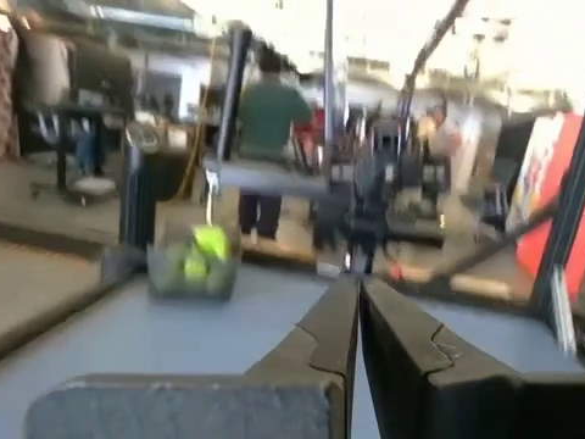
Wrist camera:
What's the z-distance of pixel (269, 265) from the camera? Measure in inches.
It's roughly 32.3 inches from the lens.
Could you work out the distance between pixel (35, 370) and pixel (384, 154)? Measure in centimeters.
~51.4 centimeters
